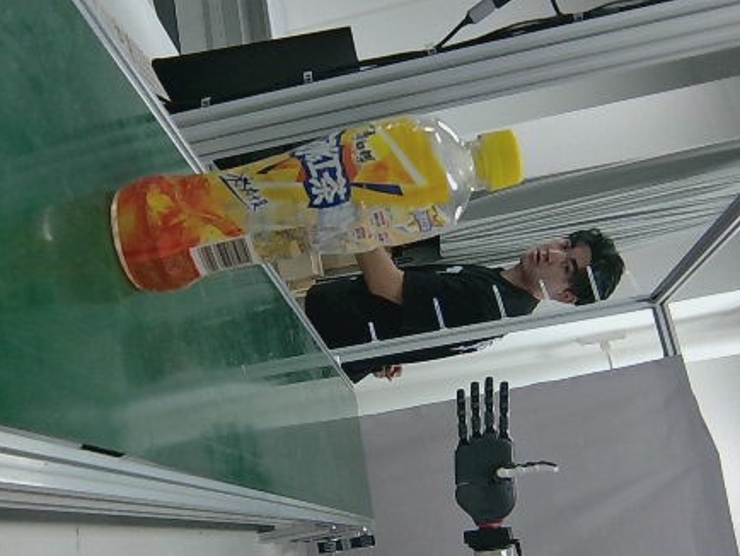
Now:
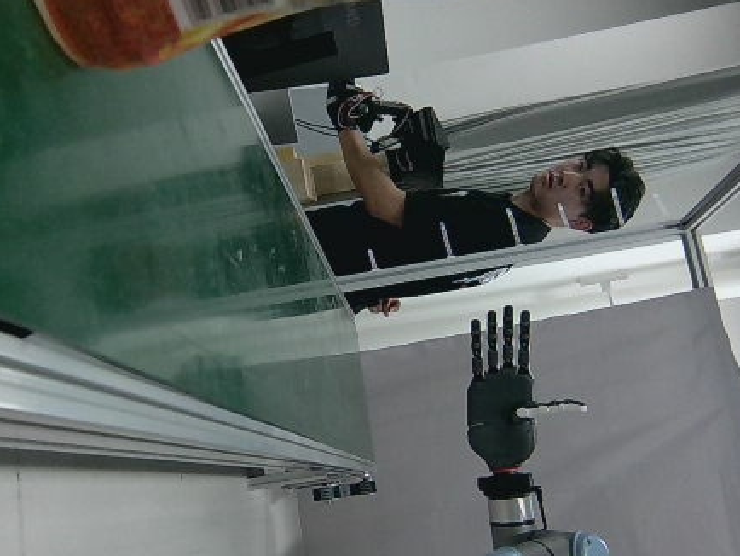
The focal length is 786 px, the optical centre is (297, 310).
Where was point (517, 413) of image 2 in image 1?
[498, 473]
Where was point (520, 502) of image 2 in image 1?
[503, 553]
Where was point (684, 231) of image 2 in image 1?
[654, 304]
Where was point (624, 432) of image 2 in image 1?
[604, 489]
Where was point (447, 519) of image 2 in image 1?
out of view
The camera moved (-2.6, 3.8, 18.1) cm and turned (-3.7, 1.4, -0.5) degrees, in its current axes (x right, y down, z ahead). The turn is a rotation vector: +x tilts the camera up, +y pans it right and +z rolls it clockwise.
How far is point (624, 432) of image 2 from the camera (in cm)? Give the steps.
Same point in image 1: (604, 489)
Lens distortion: small
Corrected for the turn = (604, 489) rotated by (3.7, -1.4, 0.5) degrees = (577, 437)
Parallax in x = 577 − 624 = -47 px
Pixels from centre = 577 − 297 = 280 px
Depth = (focal length × move right − pixels from centre × move ahead) ÷ parallax = (786 × (-2.6) − 280 × 18.1) ÷ (-47) = (-2043.6 − 5068) ÷ (-47) = -7111.6 ÷ (-47) = 151.3 cm
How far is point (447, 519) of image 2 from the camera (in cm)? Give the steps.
Same point in image 1: out of view, so can't triangulate
Estimated depth ≈ 151.7 cm
